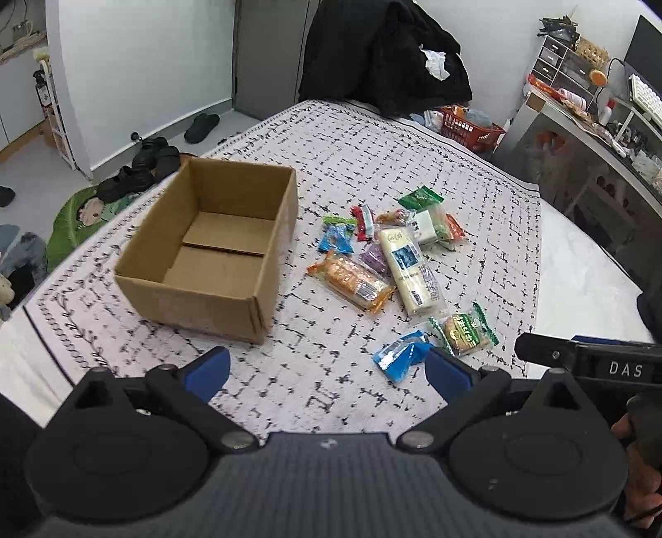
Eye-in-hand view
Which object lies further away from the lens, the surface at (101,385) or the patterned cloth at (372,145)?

The patterned cloth at (372,145)

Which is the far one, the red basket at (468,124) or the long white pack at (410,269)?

The red basket

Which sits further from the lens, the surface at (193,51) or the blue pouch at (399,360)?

The surface at (193,51)

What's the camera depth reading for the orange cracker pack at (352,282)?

361 millimeters

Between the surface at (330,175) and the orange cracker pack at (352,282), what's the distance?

243 millimeters

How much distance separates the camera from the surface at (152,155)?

1108 millimeters

